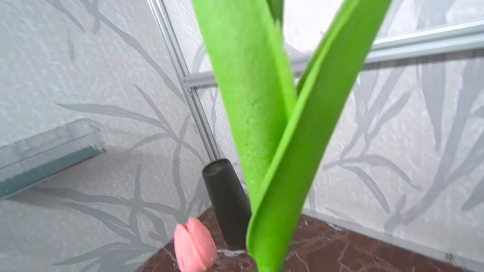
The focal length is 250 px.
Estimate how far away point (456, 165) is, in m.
0.423
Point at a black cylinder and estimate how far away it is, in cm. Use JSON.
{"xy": [225, 191], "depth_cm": 59.0}
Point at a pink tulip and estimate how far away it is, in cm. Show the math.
Location: (194, 244)
Opposite edges: (176, 254), (211, 238)
Size in pixels = sqrt((211 - 176)**2 + (254 - 238)**2) = 38 px
Real size ~ 3.4 cm
Depth = focal length * real size / size in pixels = 250 * 3.4 / 38 = 22.4 cm
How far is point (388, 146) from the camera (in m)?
0.489
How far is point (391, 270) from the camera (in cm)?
47.9
